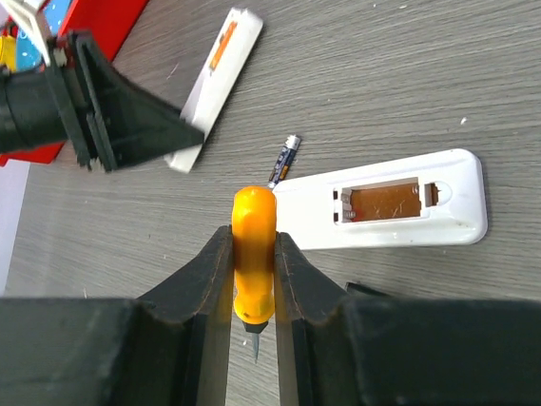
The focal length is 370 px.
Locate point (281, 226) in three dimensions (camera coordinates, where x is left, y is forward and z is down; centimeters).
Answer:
(-0.8, 25.6, 1.6)

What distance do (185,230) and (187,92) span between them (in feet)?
0.47

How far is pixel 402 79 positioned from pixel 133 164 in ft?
0.69

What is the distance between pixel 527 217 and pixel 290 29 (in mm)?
219

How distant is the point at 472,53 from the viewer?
0.21 metres

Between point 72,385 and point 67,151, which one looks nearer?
point 72,385

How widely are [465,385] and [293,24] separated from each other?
312 millimetres

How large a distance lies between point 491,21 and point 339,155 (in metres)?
0.11

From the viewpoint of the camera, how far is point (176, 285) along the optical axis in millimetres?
88

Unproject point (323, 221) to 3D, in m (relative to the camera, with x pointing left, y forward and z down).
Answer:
(-0.033, 0.230, 0.011)

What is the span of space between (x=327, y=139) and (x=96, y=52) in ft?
0.56

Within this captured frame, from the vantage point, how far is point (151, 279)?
0.37 m

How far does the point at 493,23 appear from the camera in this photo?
0.20 m

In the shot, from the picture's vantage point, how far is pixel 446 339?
3.2 centimetres

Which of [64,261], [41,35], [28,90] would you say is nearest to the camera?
[41,35]

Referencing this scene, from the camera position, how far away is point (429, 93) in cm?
22.0

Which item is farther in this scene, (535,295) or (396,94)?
(396,94)

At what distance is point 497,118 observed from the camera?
195mm

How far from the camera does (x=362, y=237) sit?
0.22 m

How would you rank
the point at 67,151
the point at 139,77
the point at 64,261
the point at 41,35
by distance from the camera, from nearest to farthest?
the point at 41,35, the point at 139,77, the point at 64,261, the point at 67,151

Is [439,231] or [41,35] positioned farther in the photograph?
[41,35]

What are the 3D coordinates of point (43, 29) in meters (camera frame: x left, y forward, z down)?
(0.148, 0.233, -0.113)

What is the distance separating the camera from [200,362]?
5.5 cm
